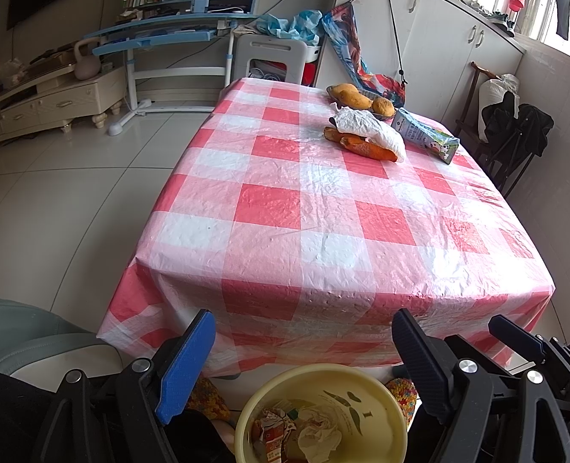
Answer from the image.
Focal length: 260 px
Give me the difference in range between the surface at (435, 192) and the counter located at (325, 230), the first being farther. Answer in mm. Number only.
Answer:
82
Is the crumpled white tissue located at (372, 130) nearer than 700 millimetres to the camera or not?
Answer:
Yes
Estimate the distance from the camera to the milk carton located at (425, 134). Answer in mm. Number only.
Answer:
365
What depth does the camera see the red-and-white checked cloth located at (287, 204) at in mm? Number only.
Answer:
236
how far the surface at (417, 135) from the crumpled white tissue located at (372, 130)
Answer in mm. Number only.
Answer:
135
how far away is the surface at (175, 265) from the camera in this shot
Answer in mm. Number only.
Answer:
174
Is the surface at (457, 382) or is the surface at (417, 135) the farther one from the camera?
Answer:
surface at (417, 135)
